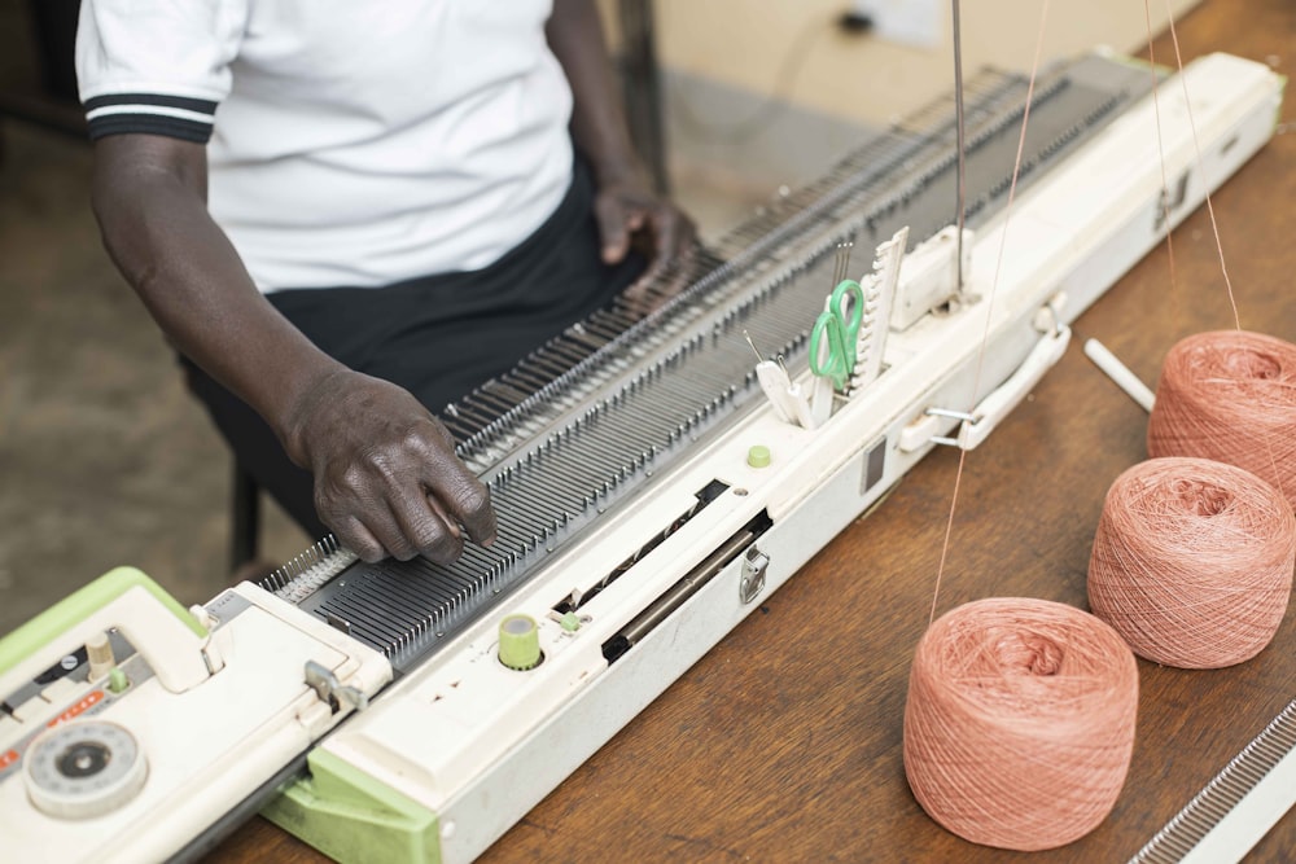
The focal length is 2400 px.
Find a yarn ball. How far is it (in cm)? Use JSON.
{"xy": [1019, 722], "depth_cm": 127.7}
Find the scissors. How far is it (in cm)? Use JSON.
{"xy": [837, 334], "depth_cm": 148.4}
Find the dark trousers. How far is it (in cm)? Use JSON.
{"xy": [430, 332], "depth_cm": 184.8}
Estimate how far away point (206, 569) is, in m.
2.695
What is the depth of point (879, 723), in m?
1.413
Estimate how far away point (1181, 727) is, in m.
1.403
